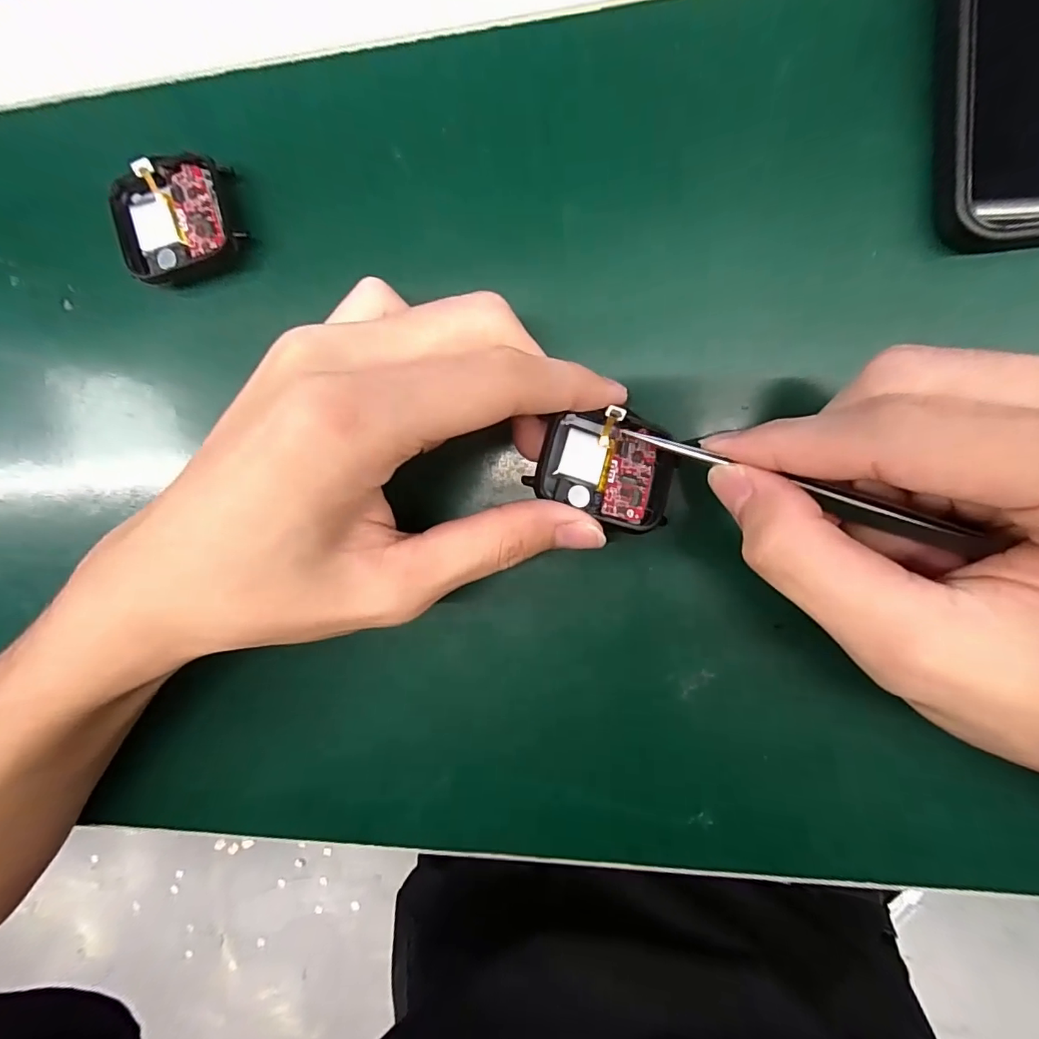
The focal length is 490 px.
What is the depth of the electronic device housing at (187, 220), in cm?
17.5
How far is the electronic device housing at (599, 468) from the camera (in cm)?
16.3
